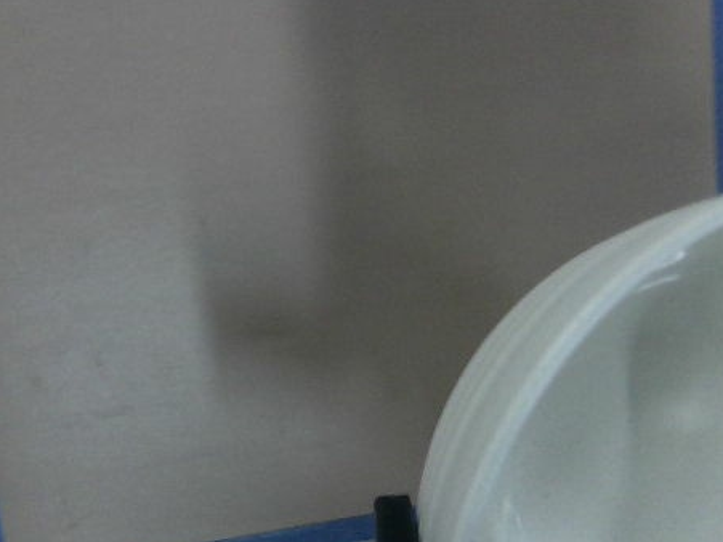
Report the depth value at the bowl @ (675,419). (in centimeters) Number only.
21.1
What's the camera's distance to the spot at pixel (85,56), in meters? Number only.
0.207
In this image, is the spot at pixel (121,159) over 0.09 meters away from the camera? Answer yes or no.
Yes.
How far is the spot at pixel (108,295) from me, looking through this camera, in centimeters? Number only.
21.5
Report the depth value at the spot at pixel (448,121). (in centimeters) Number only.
22.3
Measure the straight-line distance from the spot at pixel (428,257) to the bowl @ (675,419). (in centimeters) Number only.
8.4
